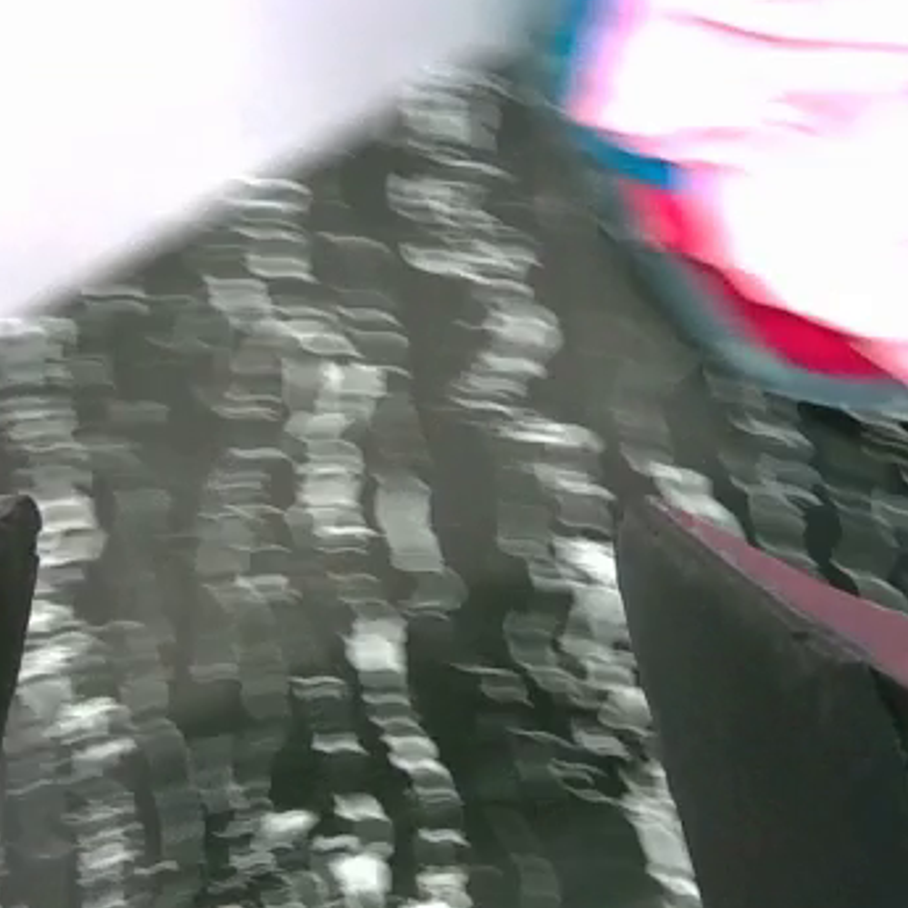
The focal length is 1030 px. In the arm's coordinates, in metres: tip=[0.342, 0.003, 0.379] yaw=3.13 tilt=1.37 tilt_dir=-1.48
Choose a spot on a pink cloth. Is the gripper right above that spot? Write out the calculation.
Pink cloth: pixel (888, 48)
Going straight down, the gripper lands at: (712, 787)
Error right in the image ≈ 0.133 m
Error up in the image ≈ 0.273 m
Image right, in the arm's axes = (cos(yaw), sin(yaw)) = (cos(3.13), sin(3.13)) = (-1.000, 0.012)
Image up, in the arm's axes = (-sin(yaw), cos(yaw)) = (-0.012, -1.000)
Move = error right × image right + error up × image up = 0.133 × (-1.000, 0.012) + 0.273 × (-0.012, -1.000) = (-0.136, -0.271) m
Target = tip + move = (0.342, 0.003) + (-0.136, -0.271) = (0.206, -0.268) m
Length of the move = √((-0.136)² + (-0.271)²) = 0.303 m
Lined up (within 0.02 m)? 0.303 ≥ 0.02, so no
